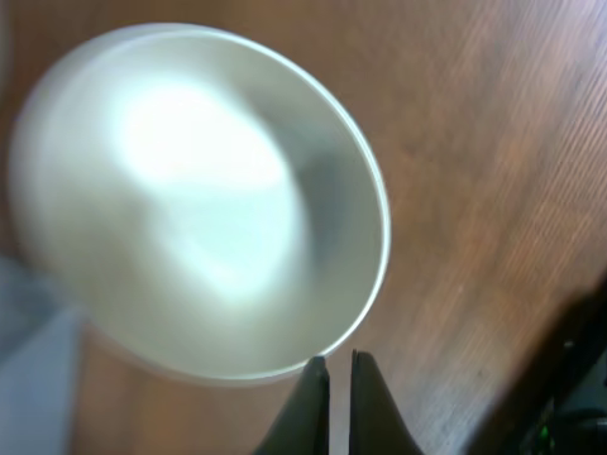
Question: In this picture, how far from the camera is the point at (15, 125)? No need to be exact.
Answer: The point at (15, 125) sits about 27 centimetres away.

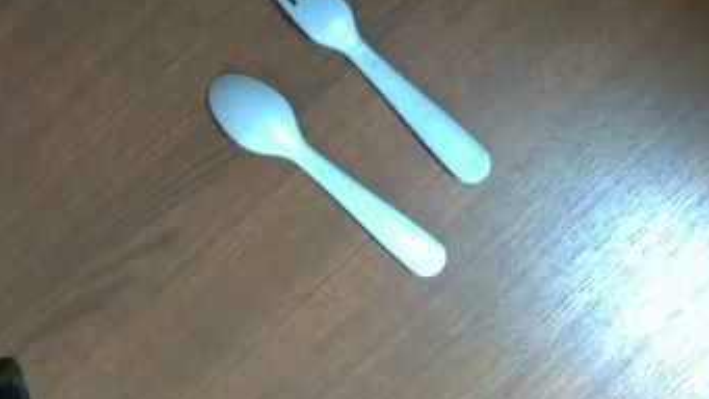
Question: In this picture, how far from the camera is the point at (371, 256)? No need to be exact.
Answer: The point at (371, 256) sits about 38 centimetres away.

